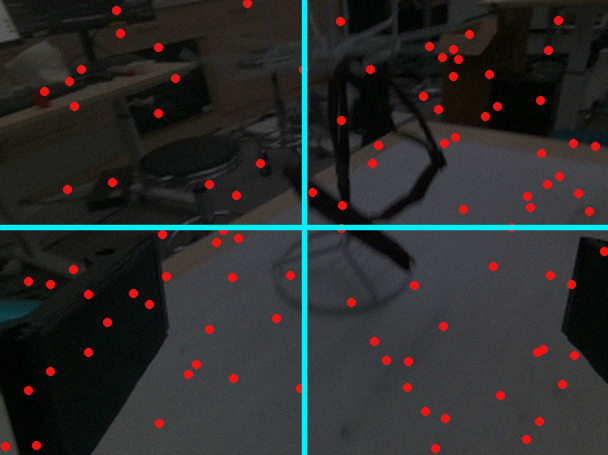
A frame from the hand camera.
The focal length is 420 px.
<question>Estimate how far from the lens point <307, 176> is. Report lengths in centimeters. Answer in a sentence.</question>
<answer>Its depth is about 214 centimeters.</answer>
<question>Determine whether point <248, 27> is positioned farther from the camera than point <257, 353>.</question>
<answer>Yes</answer>
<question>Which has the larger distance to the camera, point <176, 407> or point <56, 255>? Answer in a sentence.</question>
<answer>My answer is point <56, 255>.</answer>
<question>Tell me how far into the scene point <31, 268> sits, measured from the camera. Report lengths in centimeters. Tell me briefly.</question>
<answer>Maybe 168 centimeters.</answer>
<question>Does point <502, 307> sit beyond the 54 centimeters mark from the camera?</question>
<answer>No</answer>
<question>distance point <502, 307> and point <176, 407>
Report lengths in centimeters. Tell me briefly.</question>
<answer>About 27 centimeters.</answer>
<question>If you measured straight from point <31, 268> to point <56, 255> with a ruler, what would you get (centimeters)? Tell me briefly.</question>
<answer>Approximately 12 centimeters.</answer>
